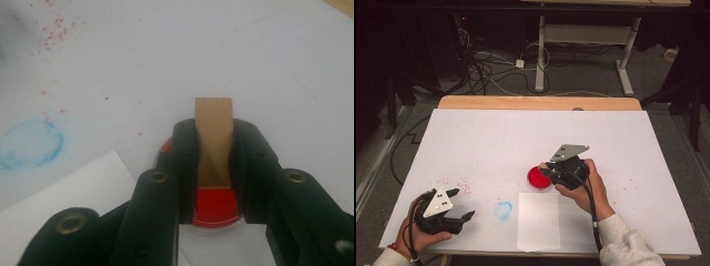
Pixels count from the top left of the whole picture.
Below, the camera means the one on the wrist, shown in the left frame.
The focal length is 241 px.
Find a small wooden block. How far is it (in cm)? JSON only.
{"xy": [214, 138], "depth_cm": 9.6}
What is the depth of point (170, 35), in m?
0.271
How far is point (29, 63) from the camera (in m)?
0.234
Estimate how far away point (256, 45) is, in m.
0.272
